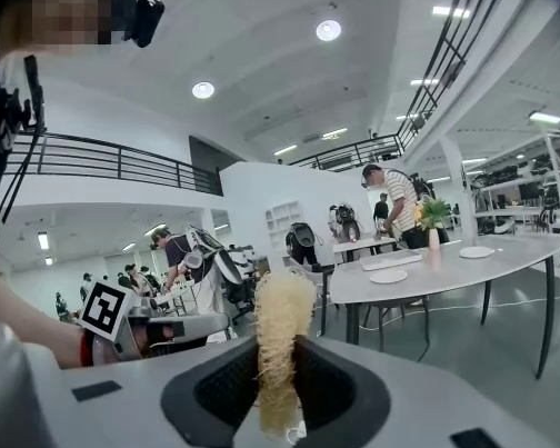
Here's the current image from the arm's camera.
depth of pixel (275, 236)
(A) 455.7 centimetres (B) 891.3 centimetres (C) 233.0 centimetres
A
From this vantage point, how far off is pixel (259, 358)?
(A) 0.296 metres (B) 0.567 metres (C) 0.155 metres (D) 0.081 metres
D
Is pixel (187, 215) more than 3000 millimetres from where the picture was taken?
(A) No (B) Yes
B
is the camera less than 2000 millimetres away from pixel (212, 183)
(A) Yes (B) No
B
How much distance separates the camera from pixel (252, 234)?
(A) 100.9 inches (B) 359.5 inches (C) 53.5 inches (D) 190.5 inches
D
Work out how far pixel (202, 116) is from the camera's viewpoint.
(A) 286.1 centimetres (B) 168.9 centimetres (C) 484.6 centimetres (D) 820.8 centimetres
C
